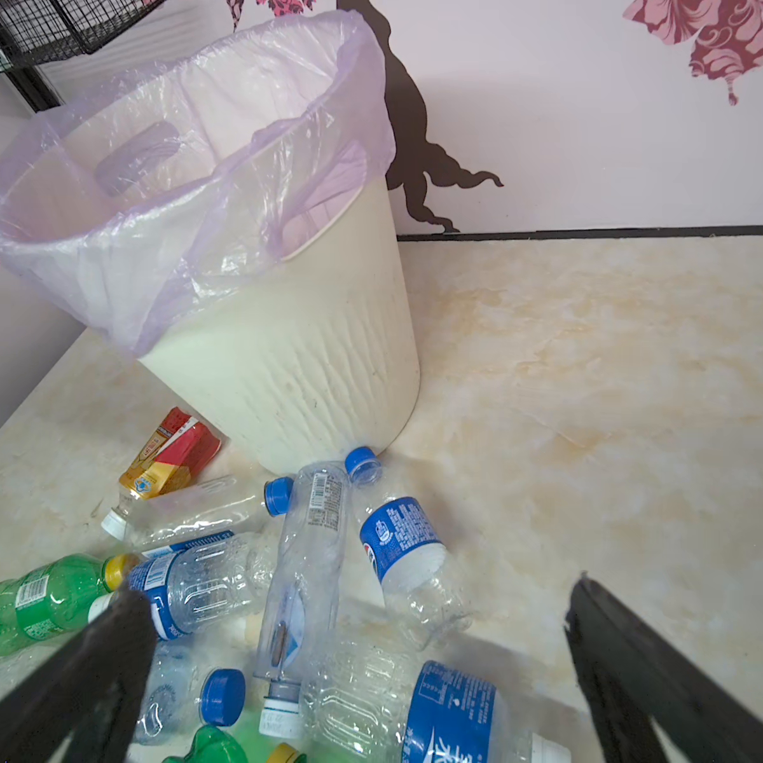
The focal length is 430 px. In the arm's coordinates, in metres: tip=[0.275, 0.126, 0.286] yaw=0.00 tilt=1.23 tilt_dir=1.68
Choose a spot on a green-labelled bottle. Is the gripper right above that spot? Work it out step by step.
Green-labelled bottle: pixel (31, 608)
Where the gripper would land: (463, 716)
Error right in the picture ≈ -0.365 m
Error up in the picture ≈ 0.083 m
Picture right, in the arm's axes = (cos(yaw), sin(yaw)) = (cos(0.00), sin(0.00)) = (1.000, 0.000)
Picture up, in the arm's axes = (-sin(yaw), cos(yaw)) = (0.000, 1.000)
Move = error right × picture right + error up × picture up = -0.365 × (1.000, 0.000) + 0.083 × (0.000, 1.000) = (-0.365, 0.083) m
Target = tip + move = (0.275, 0.126) + (-0.365, 0.083) = (-0.090, 0.209) m
Length of the move = √((-0.365)² + 0.083²) = 0.374 m
Lined up (within 0.02 m)? 0.374 ≥ 0.02, so no
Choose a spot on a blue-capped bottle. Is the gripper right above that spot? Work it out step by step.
Blue-capped bottle: pixel (408, 554)
Where the gripper would land: (463, 716)
Error right in the picture ≈ -0.024 m
Error up in the picture ≈ 0.087 m
Picture right, in the arm's axes = (cos(yaw), sin(yaw)) = (cos(0.00), sin(0.00)) = (1.000, 0.000)
Picture up, in the arm's axes = (-sin(yaw), cos(yaw)) = (0.000, 1.000)
Move = error right × picture right + error up × picture up = -0.024 × (1.000, 0.000) + 0.087 × (0.000, 1.000) = (-0.024, 0.087) m
Target = tip + move = (0.275, 0.126) + (-0.024, 0.087) = (0.251, 0.213) m
Length of the move = √((-0.024)² + 0.087²) = 0.090 m
Lined up (within 0.02 m)? 0.090 ≥ 0.02, so no
